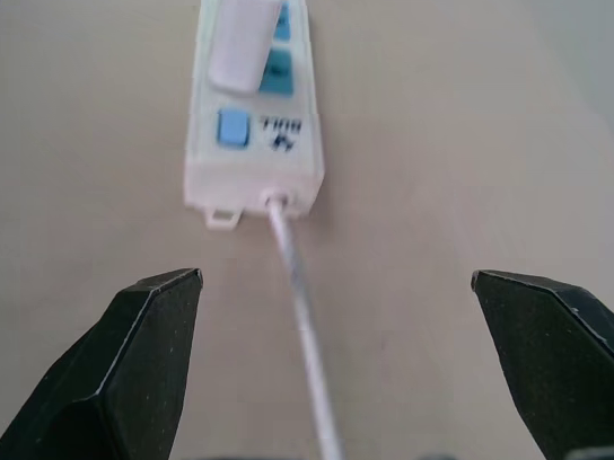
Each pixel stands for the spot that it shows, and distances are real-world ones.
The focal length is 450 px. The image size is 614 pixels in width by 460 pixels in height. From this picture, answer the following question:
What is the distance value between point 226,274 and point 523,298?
13.5 centimetres

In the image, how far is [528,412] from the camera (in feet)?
0.264

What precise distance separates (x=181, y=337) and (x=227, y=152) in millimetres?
103

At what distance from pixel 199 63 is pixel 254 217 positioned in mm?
75

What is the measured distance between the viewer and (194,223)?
0.206m

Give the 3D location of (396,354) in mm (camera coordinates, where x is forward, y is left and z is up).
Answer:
(188, -38, -53)

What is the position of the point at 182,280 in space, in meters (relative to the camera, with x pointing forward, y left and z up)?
(0.092, 0.026, -0.010)

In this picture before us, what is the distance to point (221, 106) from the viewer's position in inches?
7.47

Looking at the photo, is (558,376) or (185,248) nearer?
(558,376)

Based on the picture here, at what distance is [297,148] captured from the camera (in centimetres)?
19.1

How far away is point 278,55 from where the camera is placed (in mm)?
219

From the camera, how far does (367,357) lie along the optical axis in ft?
0.605

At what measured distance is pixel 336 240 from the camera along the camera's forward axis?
8.77 inches

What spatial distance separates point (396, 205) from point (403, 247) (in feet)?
0.088

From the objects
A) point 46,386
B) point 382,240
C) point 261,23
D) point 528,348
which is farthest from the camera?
point 382,240

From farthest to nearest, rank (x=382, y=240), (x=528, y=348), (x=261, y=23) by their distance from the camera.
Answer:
(x=382, y=240) > (x=261, y=23) > (x=528, y=348)

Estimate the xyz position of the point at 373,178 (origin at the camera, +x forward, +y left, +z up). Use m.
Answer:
(0.252, -0.037, 0.029)

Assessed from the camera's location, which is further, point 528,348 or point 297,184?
point 297,184

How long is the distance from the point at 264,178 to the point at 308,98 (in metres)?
0.050

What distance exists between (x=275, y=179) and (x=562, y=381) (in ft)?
0.447

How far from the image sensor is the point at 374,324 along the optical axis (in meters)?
0.198

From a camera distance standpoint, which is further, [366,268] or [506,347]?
[366,268]

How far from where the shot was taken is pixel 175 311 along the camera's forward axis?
0.086 metres
